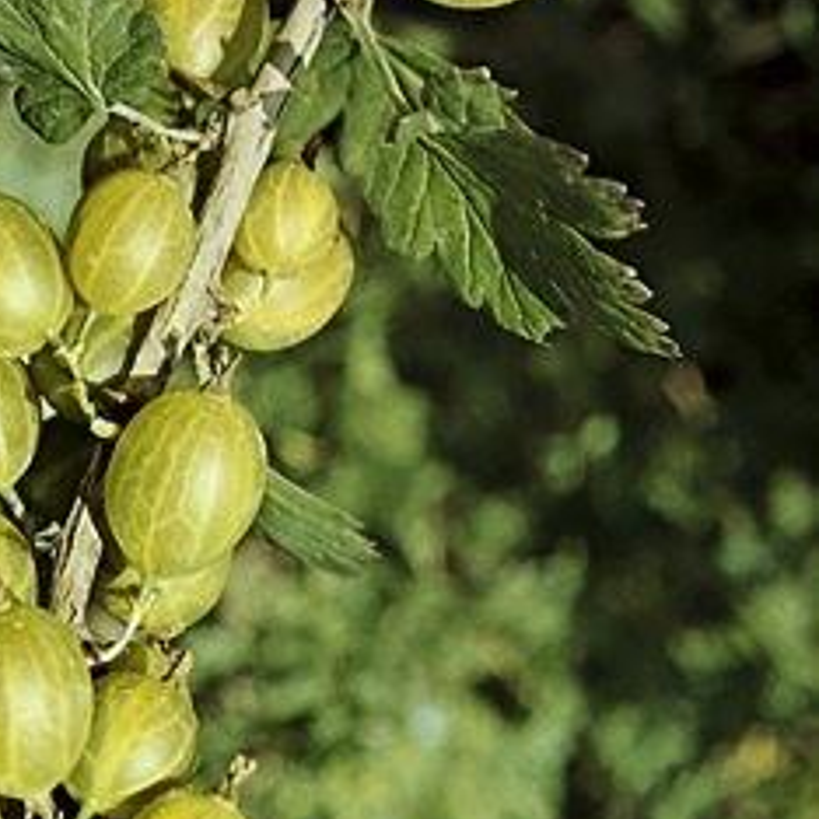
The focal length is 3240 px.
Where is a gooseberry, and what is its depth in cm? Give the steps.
Location: (15, 698)
Endpoints: (1, 603), (33, 799)
Size in the image = √((33 - 1)² + (799 - 603)²) = 199 px
Real size ≈ 1.9 cm
Depth = focal length × real size / size in the image = 3240 × 1.9 / 199 = 30.9 cm
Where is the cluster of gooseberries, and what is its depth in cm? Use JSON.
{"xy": [120, 435], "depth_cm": 32.4}
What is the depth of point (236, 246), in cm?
33.7
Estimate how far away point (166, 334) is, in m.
0.334
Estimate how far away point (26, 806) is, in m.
0.320
